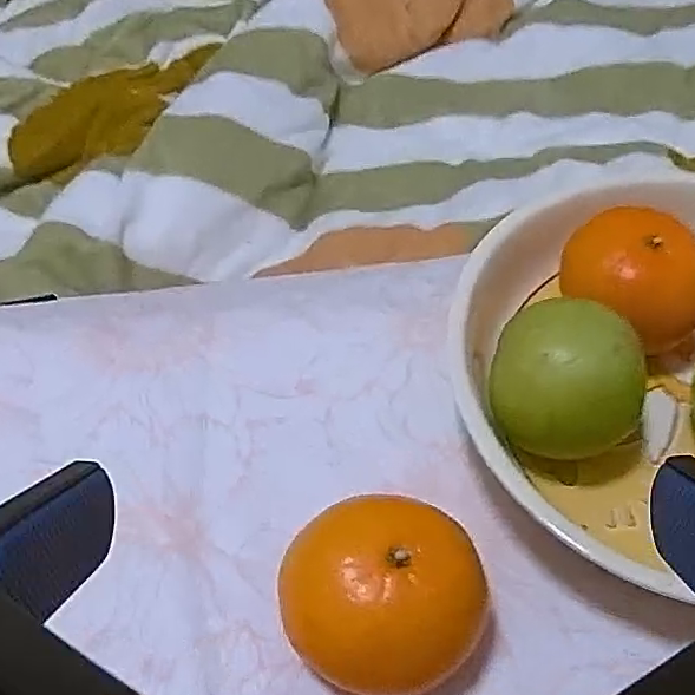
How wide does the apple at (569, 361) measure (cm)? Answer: 5.0cm
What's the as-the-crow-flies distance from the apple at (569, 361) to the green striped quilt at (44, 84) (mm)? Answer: 669mm
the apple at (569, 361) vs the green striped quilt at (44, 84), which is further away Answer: The green striped quilt
